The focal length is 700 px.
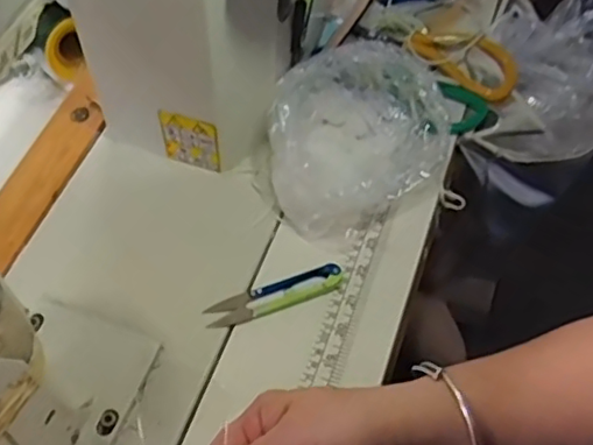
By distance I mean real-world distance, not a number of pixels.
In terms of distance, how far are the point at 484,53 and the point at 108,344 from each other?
397mm

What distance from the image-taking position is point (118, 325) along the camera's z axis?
19.69 inches

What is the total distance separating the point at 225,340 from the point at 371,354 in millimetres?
104

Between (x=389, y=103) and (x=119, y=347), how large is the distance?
0.286 meters

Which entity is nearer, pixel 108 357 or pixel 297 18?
pixel 108 357

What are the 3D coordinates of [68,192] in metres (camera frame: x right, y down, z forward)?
(-0.185, -0.024, 0.558)

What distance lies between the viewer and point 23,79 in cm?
68.7

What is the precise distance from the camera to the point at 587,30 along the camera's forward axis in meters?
0.593

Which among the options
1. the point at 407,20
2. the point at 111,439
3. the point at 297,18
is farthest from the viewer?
the point at 407,20

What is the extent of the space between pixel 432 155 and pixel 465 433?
0.226 metres

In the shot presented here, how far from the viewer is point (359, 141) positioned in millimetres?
569

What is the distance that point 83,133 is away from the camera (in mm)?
601

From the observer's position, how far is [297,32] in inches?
22.42

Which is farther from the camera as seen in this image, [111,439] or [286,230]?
[286,230]

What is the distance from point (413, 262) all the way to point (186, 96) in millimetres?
211

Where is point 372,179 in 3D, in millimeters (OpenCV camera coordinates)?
(56, -32, 524)

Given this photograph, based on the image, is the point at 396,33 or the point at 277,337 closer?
the point at 277,337

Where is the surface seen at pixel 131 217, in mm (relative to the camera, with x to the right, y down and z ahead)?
(-135, -4, 566)

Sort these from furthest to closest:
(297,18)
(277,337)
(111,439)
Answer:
(297,18)
(277,337)
(111,439)

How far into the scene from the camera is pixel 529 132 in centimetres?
59.0

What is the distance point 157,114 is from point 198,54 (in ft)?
0.294

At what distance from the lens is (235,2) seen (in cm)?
45.9

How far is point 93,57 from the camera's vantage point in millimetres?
519
